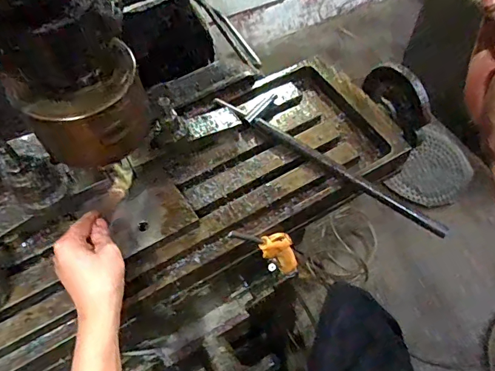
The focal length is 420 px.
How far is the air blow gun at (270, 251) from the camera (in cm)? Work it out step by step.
Edge pixels: (239, 231), (291, 276)
True span ~ 9.4 cm
Span in the image = sqrt((291 - 239)**2 + (276 - 231)**2) = 69 px
Distance = focal length * true span / span in the image = 420 * 9.4 / 69 = 57.2 cm
